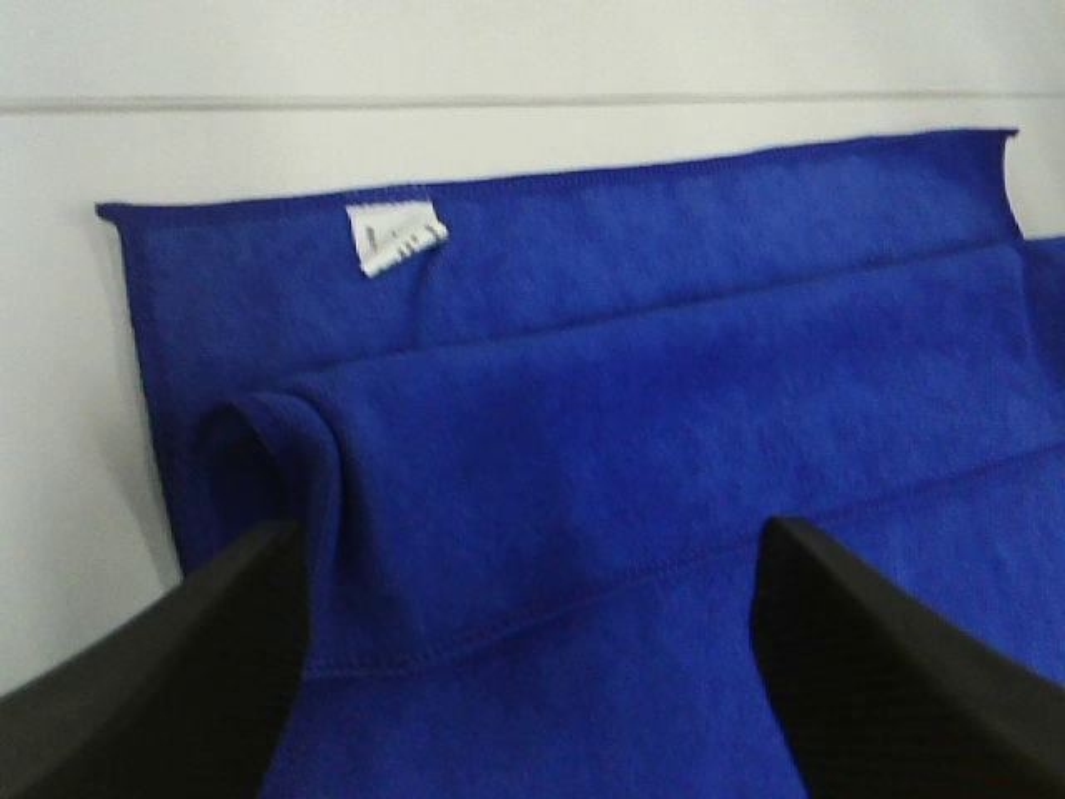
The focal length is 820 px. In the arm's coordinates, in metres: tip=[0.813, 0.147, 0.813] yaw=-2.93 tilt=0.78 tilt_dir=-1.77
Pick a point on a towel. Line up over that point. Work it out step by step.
Towel: at (664, 451)
Where the gripper would land: (387, 606)
Gap right in the picture ≈ 0.080 m
Gap up in the picture ≈ 0.046 m
Picture right, in the arm's axes = (cos(yaw), sin(yaw)) = (cos(-2.93), sin(-2.93)) = (-0.978, -0.210)
Picture up, in the arm's axes = (-sin(yaw), cos(yaw)) = (0.210, -0.978)
Move = gap right · picture right + gap up · picture up = 0.080 · (-0.978, -0.210) + 0.046 · (0.210, -0.978) = (-0.069, -0.062) m
New position = tip + move = (0.813, 0.147) + (-0.069, -0.062) = (0.744, 0.085) m
Distance to move = √((-0.069)² + (-0.062)²) = 0.093 m
Lined up to begin with (within 0.02 m)? 0.093 ≥ 0.02, so no
